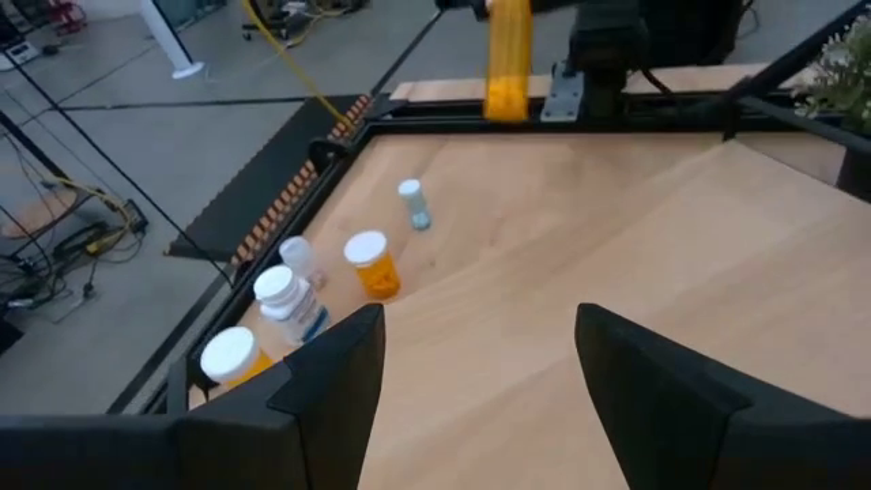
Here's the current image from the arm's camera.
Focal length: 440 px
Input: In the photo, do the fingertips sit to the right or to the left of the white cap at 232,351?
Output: right
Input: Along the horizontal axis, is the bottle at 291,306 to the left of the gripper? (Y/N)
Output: Y
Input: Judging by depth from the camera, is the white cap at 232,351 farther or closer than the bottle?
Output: closer
